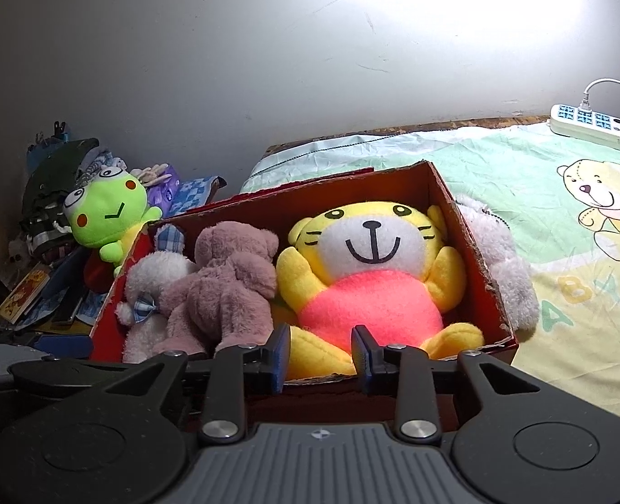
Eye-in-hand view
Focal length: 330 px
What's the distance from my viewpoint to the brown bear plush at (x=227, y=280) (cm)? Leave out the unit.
23.9
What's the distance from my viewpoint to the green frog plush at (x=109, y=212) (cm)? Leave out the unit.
44.2
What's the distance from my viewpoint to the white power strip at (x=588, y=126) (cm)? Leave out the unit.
43.3
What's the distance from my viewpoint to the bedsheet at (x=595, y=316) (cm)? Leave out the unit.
24.5
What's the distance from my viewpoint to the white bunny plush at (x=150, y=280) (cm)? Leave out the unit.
26.1
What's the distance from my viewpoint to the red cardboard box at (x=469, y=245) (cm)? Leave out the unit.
20.0
